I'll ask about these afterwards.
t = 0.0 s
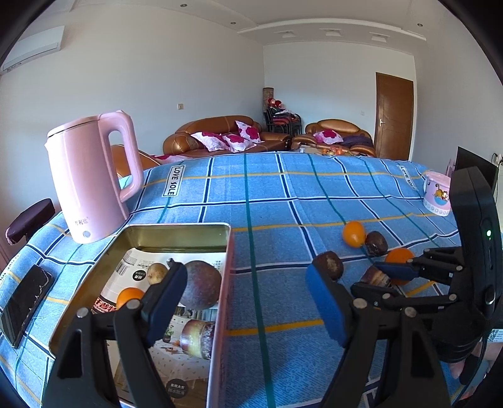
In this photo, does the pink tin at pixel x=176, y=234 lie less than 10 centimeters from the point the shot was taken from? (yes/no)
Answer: no
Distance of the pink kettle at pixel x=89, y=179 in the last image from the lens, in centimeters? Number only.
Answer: 23.9
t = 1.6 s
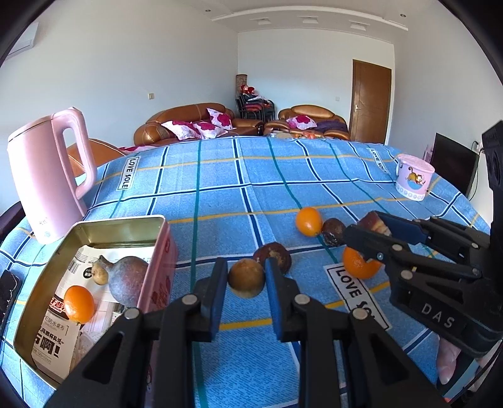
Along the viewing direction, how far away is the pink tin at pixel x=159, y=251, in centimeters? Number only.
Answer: 15.9
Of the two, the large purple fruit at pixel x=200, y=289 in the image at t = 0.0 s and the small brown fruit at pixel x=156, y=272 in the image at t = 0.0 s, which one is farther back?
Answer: small brown fruit
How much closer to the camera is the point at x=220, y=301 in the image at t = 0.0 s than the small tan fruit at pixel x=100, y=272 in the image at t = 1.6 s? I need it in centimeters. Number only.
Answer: 2.4
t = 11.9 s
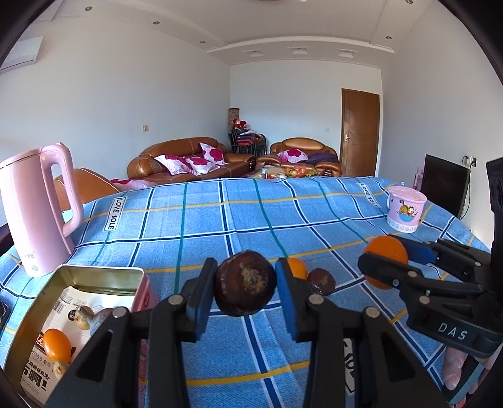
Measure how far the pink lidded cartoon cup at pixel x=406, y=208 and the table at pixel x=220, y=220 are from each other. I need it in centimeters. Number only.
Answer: 39.0
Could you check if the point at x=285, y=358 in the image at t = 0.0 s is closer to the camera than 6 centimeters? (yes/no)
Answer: no
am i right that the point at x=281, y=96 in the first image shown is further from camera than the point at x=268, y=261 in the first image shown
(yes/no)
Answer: yes
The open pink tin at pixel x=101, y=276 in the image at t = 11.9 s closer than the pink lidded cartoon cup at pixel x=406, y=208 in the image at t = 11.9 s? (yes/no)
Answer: yes
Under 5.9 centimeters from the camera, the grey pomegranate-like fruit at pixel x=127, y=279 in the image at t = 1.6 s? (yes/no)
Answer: no
